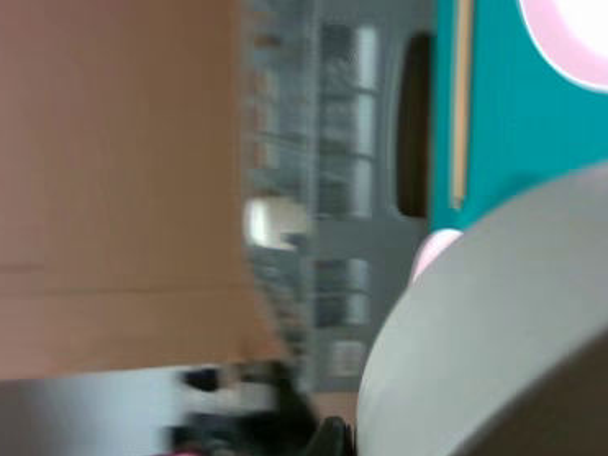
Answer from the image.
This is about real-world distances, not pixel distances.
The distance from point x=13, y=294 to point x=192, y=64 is 50.7 centimetres.
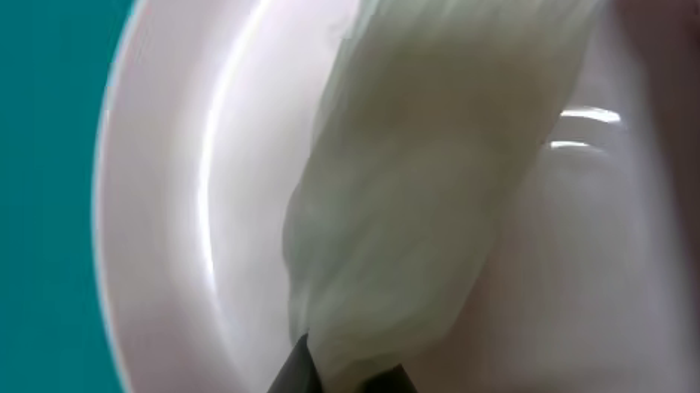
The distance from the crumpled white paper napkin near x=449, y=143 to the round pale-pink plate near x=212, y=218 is 5.4 centimetres.
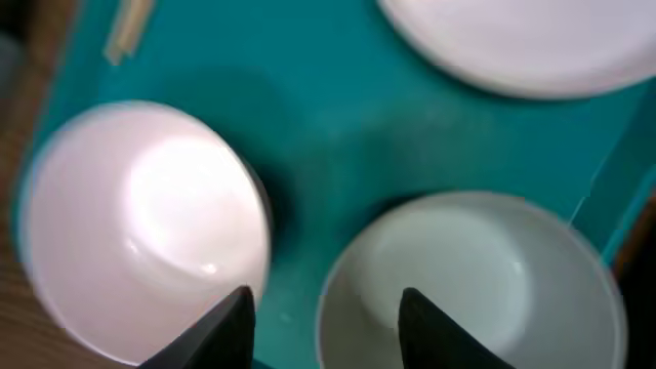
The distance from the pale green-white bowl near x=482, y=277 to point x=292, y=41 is 16.2 centimetres.
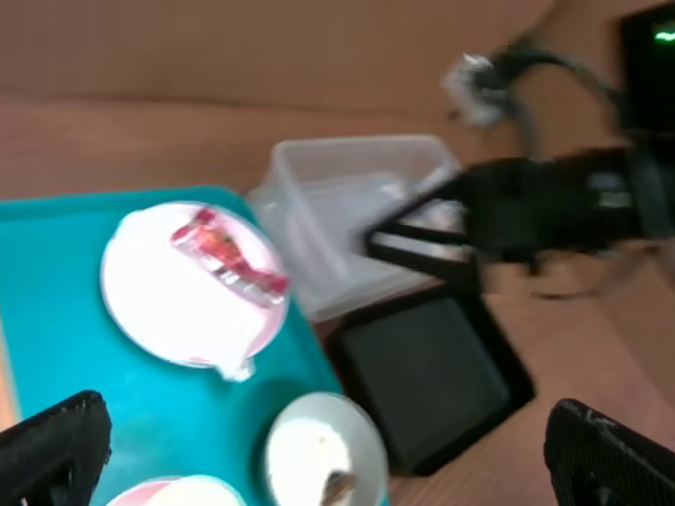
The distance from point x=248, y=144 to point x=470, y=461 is 49.9 centimetres.
